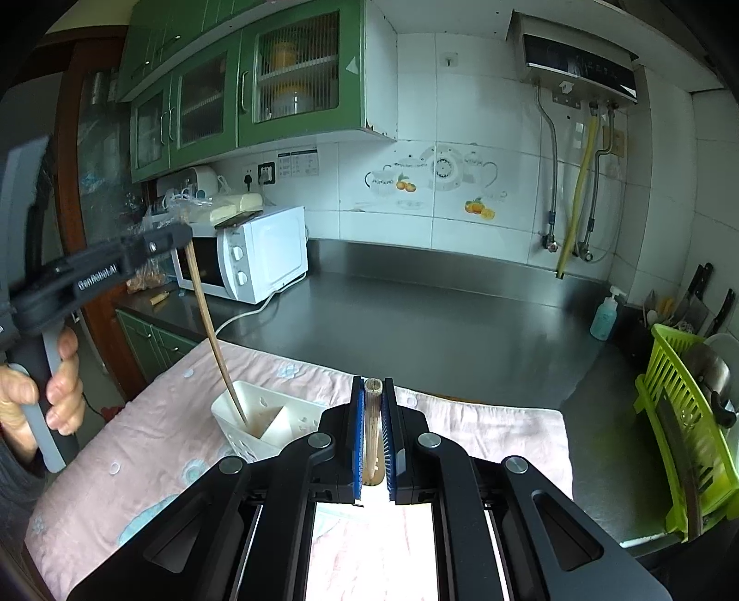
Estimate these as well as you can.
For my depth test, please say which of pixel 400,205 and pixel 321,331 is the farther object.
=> pixel 400,205
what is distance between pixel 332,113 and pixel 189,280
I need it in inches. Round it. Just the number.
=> 30
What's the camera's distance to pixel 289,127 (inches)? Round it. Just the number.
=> 22
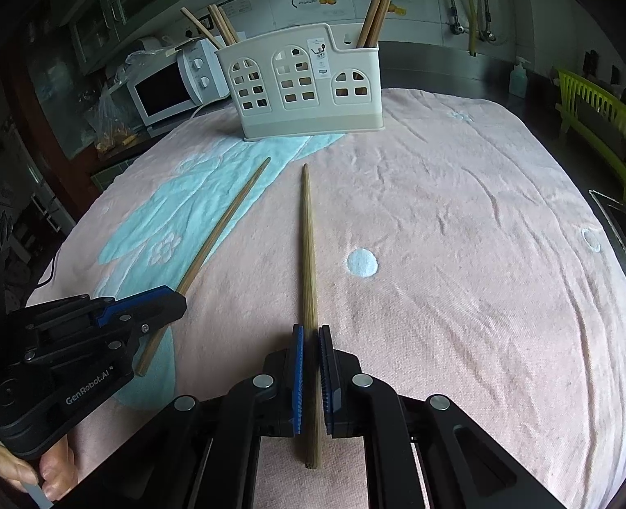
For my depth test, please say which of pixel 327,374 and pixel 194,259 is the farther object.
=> pixel 194,259
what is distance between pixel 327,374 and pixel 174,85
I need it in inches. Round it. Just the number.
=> 40
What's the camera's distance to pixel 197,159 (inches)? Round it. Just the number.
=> 13
